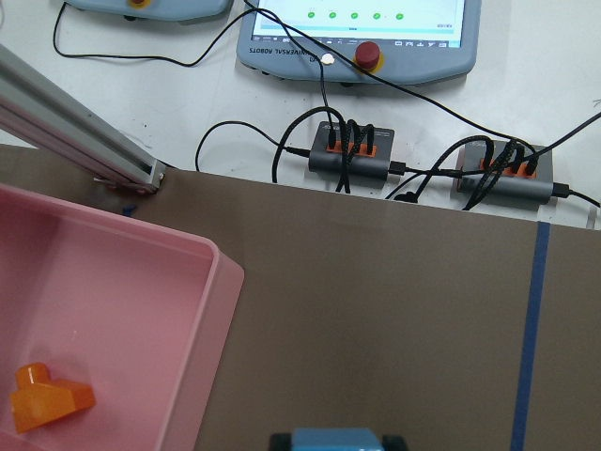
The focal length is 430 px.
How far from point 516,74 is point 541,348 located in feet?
1.102

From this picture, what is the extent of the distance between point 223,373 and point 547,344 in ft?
0.940

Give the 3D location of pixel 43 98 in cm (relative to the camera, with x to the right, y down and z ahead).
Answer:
(-17.2, -8.4, 29.0)

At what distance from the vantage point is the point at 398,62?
52.3cm

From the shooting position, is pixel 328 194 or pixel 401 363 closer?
pixel 401 363

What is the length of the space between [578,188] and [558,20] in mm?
221

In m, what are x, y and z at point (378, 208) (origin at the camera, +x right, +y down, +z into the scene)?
(0.074, -0.015, 0.416)

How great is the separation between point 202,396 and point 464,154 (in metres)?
0.379

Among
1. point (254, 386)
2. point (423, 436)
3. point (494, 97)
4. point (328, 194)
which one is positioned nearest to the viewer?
point (423, 436)

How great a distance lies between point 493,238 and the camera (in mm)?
393

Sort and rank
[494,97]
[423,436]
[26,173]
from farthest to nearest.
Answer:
1. [494,97]
2. [26,173]
3. [423,436]

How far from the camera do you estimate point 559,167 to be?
49.1cm

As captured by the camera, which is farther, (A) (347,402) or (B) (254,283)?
(B) (254,283)

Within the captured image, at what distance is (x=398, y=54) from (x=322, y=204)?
23.2cm

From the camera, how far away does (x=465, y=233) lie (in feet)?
1.306

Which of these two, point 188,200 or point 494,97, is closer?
point 188,200

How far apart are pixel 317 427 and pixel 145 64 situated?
53.5 cm

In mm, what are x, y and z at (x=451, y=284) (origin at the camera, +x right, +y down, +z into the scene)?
(135, 54, 391)

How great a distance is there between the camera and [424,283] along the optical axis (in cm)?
39.5

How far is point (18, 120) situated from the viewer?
0.299 m

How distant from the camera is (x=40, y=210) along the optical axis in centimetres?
45.5

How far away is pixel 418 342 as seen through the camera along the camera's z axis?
38.5 cm

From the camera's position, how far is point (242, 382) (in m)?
0.400
